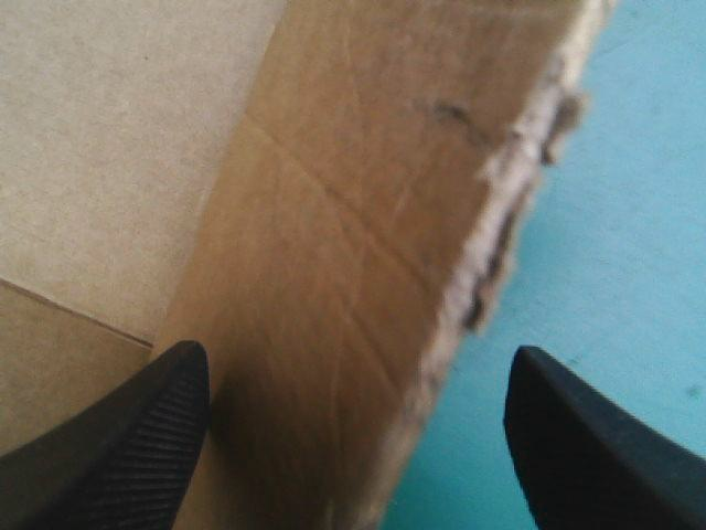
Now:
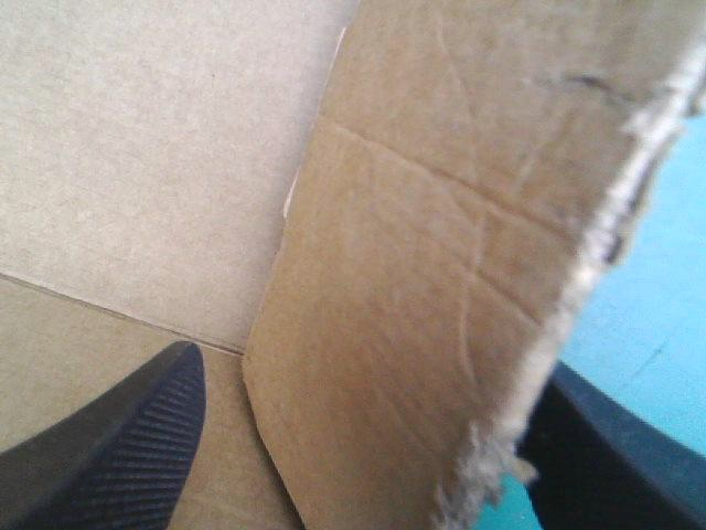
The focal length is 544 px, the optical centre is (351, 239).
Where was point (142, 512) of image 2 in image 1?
on the gripper
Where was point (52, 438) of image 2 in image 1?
on the gripper
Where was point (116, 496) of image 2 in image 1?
on the gripper
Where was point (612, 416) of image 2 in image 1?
on the gripper
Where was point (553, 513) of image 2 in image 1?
on the gripper
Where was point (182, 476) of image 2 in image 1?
on the gripper
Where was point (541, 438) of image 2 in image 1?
on the gripper
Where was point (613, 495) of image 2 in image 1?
on the gripper
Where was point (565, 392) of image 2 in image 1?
on the gripper
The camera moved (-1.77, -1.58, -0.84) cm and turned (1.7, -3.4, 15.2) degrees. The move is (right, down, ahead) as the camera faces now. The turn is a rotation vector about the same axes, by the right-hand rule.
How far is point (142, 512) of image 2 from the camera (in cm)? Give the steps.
Match in image 1: it moves with the camera, so can't triangulate
Estimated depth ≈ 9.2 cm
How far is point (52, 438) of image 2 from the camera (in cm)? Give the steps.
Match in image 1: it moves with the camera, so can't triangulate
Estimated depth ≈ 7.9 cm
